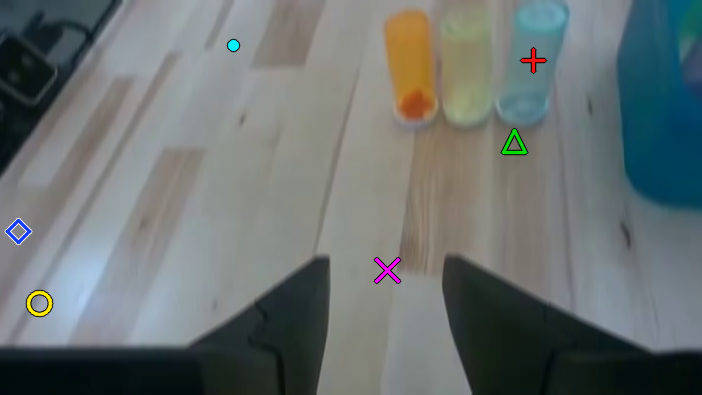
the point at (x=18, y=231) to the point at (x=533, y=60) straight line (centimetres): 33.9
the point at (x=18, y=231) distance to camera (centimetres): 26.5
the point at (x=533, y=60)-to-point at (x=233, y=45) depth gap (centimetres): 13.6
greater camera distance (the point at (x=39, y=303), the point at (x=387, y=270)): point at (x=39, y=303)
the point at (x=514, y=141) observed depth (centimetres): 21.1
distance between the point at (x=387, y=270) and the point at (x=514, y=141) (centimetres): 10.0
